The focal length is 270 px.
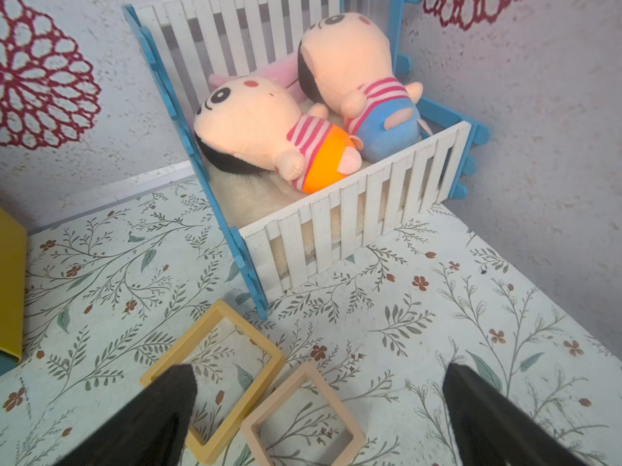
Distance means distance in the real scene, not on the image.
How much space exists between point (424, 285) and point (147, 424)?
0.896ft

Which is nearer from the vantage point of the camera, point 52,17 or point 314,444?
point 314,444

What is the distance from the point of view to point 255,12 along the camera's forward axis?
1.189 ft

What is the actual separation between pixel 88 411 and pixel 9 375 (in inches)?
3.92

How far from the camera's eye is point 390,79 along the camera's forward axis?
294 millimetres

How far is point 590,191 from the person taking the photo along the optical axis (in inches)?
9.29

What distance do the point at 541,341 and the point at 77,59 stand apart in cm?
59.7

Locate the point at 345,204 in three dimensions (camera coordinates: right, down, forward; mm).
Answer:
(34, -26, 261)

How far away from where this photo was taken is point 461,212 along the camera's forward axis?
1.239 ft

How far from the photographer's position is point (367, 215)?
29.0 cm

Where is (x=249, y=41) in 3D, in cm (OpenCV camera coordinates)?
(-8.7, -25.4, 38.3)

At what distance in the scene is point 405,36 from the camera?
14.39 inches

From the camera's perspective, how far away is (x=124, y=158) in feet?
1.44

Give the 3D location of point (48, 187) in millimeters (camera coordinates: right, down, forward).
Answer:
(-391, -64, 417)

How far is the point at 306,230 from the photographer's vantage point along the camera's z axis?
0.846ft

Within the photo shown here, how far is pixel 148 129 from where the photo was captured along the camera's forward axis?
42.8 cm

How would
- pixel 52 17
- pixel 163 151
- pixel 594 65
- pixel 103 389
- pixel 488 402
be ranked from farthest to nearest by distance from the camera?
pixel 163 151 → pixel 52 17 → pixel 103 389 → pixel 594 65 → pixel 488 402

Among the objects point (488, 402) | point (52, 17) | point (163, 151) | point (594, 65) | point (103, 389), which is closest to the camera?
point (488, 402)

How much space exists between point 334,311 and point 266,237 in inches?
4.22

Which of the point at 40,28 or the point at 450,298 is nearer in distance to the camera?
the point at 450,298

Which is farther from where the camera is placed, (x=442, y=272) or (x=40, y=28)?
(x=40, y=28)

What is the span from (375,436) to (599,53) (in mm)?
330

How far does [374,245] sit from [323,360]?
138 mm
